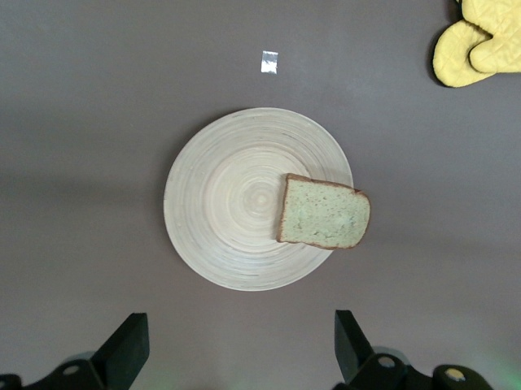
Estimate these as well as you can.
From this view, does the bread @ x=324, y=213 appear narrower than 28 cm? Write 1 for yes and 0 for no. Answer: 1
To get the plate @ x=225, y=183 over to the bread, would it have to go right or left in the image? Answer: Right.
